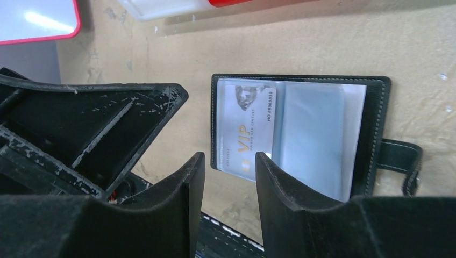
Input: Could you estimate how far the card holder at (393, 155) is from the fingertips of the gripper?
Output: 11.0 cm
